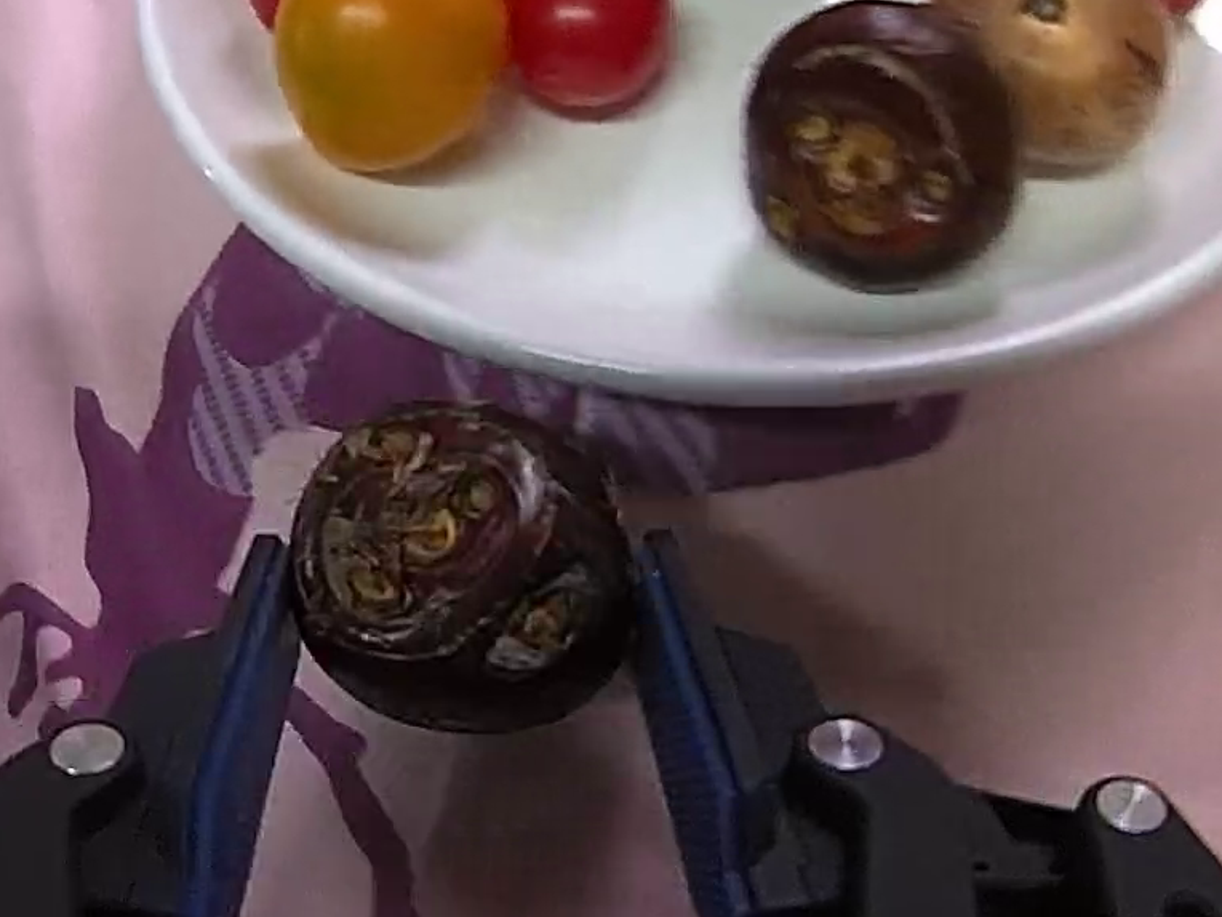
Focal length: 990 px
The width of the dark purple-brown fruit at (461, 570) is 39 mm.
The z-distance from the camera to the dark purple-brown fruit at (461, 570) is 104 mm.
